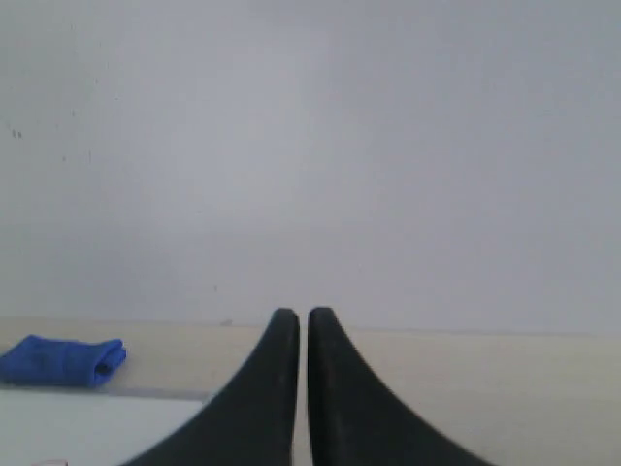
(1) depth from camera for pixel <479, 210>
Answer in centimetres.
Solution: 64.9 cm
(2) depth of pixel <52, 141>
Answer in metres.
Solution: 0.700 m
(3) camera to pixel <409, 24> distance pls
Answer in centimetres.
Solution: 59.2 cm
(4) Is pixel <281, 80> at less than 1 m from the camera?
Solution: Yes
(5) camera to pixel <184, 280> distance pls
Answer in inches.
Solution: 29.2 in
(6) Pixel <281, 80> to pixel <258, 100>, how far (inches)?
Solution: 1.6 in
